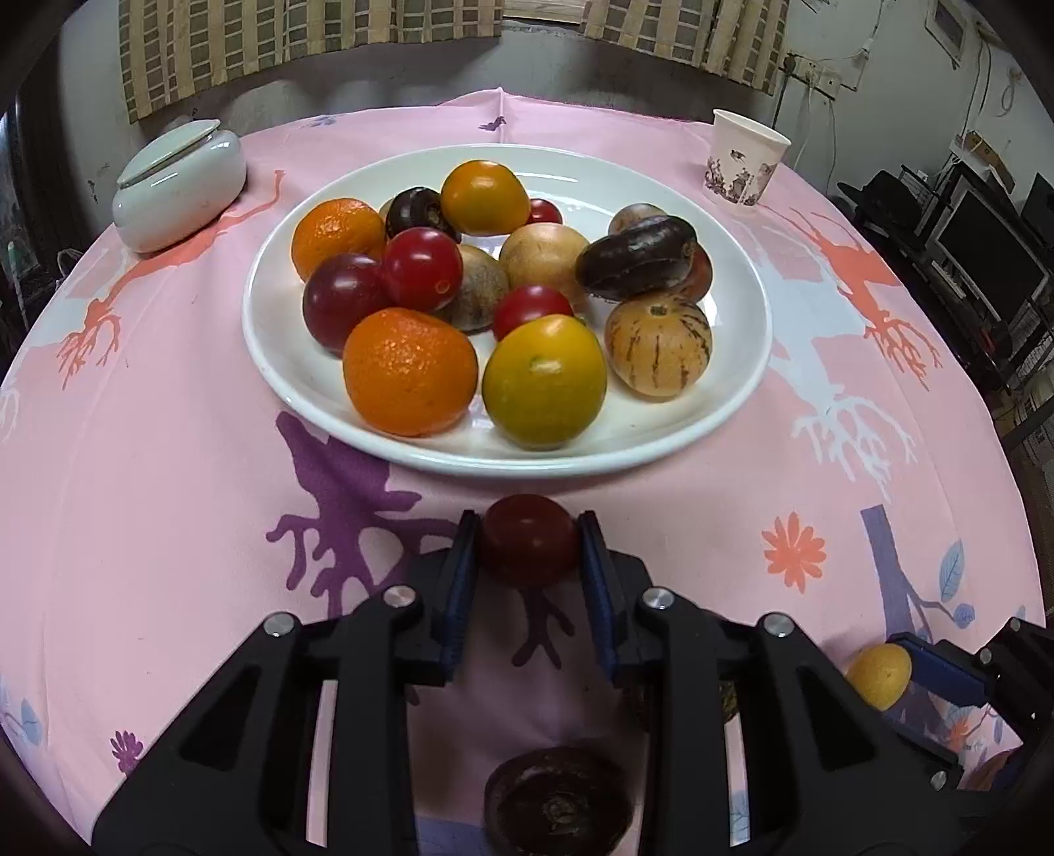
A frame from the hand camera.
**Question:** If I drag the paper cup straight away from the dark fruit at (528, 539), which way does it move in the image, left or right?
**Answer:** right

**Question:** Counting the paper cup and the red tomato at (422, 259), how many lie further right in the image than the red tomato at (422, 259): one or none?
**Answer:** one

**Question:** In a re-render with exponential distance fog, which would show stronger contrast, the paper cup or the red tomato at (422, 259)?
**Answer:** the red tomato

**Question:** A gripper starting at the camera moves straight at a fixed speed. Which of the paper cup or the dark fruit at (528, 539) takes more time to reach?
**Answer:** the paper cup

